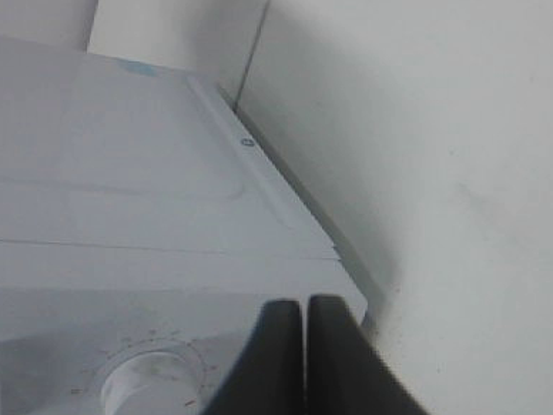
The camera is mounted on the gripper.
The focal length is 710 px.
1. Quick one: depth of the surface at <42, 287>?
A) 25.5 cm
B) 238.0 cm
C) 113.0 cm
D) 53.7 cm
A
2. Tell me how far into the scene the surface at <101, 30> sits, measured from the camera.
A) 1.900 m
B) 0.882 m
B
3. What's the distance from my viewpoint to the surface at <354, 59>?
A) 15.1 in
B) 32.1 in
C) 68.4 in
A
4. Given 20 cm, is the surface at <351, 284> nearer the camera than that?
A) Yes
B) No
B
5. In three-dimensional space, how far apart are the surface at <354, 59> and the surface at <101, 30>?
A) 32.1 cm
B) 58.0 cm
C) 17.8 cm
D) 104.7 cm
B
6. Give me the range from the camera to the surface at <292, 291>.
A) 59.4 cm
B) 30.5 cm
B
